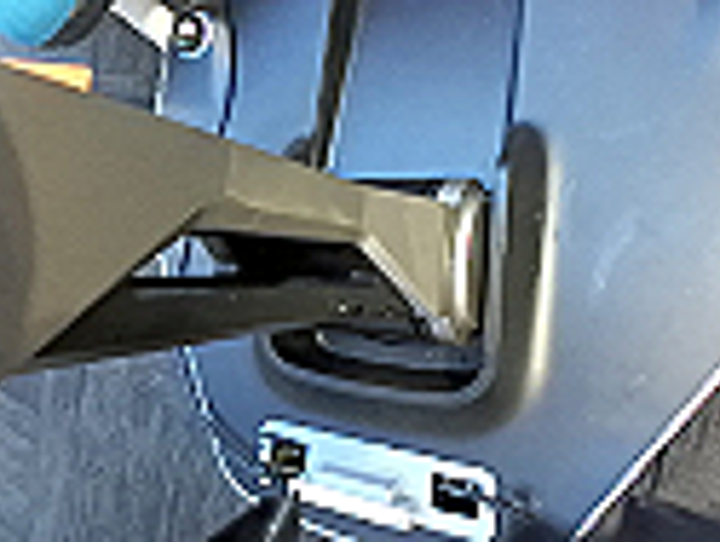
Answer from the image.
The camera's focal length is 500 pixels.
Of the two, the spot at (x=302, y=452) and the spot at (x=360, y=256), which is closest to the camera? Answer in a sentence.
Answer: The spot at (x=360, y=256) is nearer the lens.
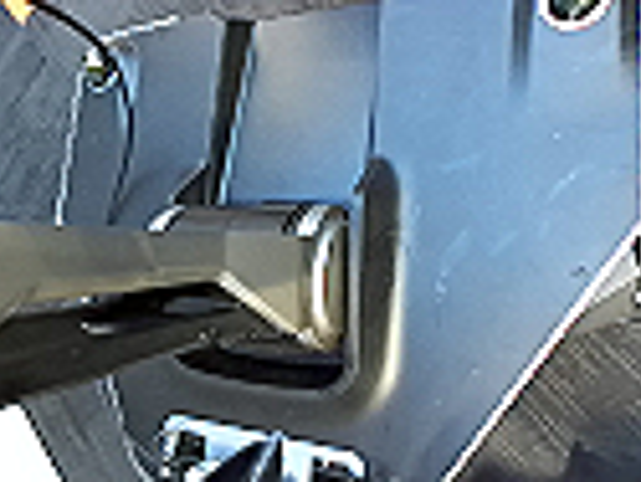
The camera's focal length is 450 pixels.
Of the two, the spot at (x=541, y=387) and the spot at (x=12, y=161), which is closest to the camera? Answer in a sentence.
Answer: The spot at (x=541, y=387) is nearer the lens.
